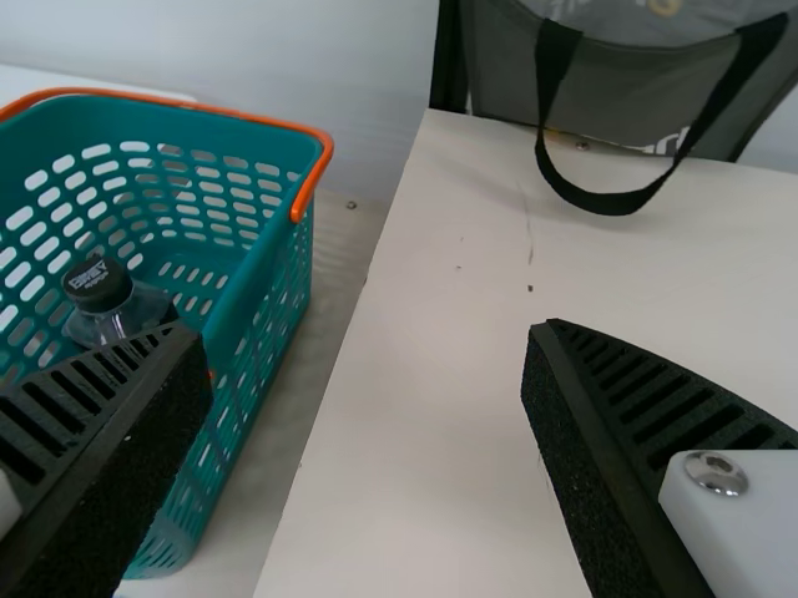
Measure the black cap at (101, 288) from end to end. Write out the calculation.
Physical span ≈ 4.1 cm
Edges: (83, 261), (114, 308)
Span in pixels = √((114 − 83)² + (308 − 261)²) = 56 px
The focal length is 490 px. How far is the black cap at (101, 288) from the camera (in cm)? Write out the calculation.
Depth = focal length × physical span ÷ span in pixels = 490 × 4.1 ÷ 56 = 35.9 cm
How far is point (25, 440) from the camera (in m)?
0.076
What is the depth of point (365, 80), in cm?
70.7
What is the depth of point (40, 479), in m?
0.071
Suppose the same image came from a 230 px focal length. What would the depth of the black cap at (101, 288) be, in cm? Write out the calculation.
Depth = focal length × physical span ÷ span in pixels = 230 × 4.1 ÷ 56 = 16.8 cm
